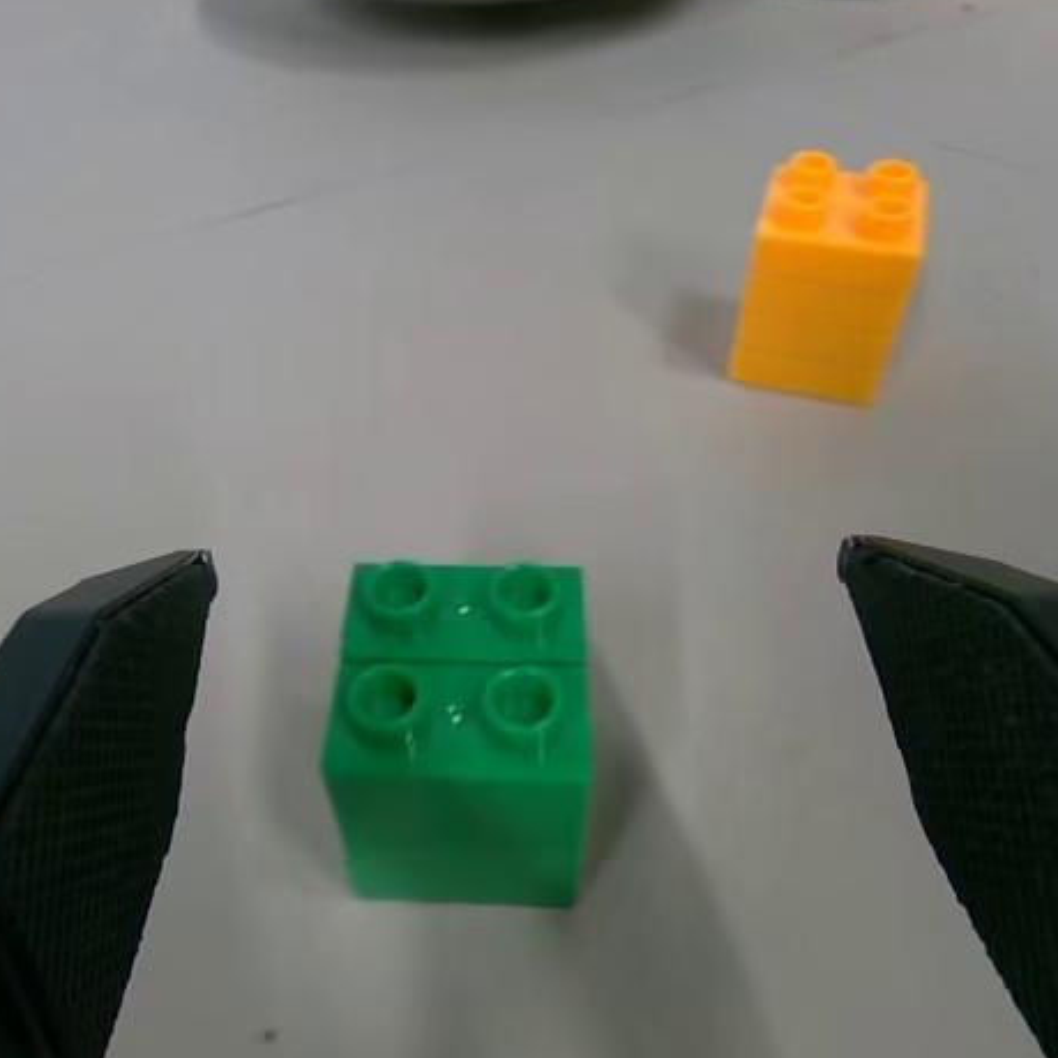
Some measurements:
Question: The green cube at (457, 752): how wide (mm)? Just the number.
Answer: 32

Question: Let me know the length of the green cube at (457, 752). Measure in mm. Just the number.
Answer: 47

